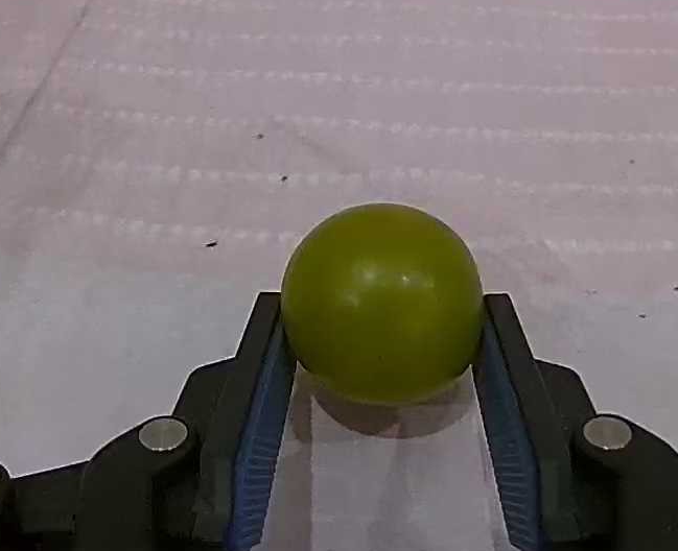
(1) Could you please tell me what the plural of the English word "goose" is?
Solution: The plural of "goose" is "geese".
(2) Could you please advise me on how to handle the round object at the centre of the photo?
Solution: Hold it gently but evenly from both sides so that it doesn't slip or roll away.
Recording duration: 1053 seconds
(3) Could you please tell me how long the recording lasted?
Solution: The recording lasted 1053 seconds.
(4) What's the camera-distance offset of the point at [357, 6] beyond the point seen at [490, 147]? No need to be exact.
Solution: 4 centimeters
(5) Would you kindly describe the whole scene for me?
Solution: A smooth, round, yellowish-green object sits between the two black and blue jaws of a gripper. Beneath it is a pale pinkish-white cloth with rows of light stripes and a few small dark specks.
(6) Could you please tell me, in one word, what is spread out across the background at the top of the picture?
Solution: Cloth
